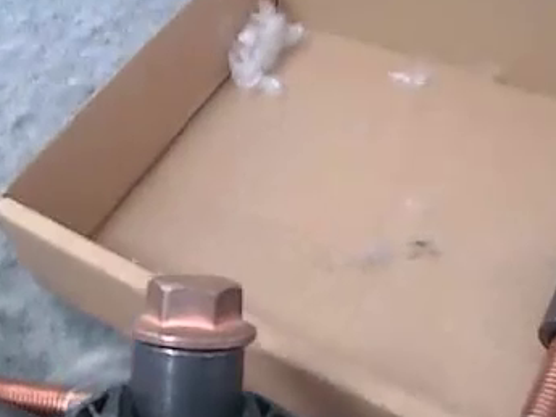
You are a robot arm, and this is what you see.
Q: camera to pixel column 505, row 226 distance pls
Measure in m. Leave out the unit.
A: 0.22
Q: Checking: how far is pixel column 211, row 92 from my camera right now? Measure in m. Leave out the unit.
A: 0.26
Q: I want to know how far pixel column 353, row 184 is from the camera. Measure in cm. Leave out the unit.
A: 24
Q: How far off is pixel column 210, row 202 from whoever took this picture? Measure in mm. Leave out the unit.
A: 236
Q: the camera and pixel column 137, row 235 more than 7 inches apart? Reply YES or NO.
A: YES
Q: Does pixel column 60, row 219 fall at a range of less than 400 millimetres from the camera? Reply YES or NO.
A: YES
